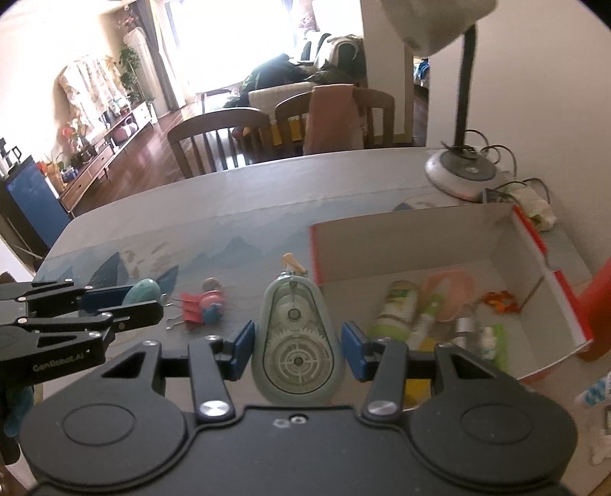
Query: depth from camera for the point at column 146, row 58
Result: 308 centimetres
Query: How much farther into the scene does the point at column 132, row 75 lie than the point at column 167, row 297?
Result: 264 centimetres
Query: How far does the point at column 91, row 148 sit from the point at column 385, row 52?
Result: 308 centimetres
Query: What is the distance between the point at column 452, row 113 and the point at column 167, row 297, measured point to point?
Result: 101 centimetres
